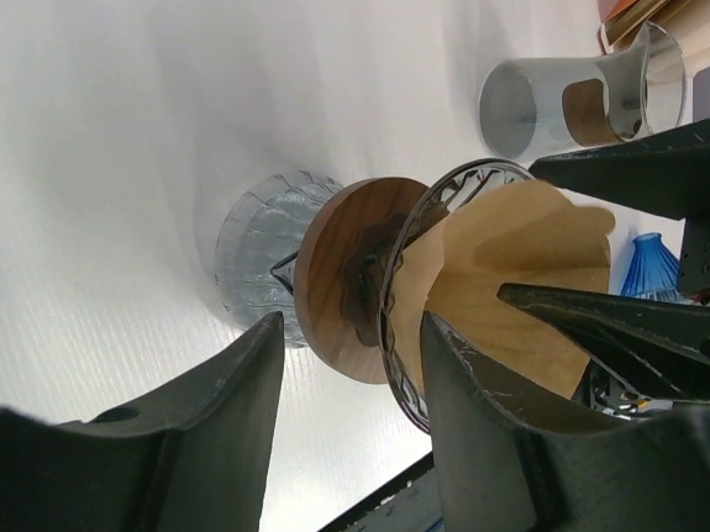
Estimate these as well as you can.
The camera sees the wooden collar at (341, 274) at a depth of 204mm.
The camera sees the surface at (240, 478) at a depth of 93mm.
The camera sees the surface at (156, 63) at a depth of 257mm.
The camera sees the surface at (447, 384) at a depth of 104mm.
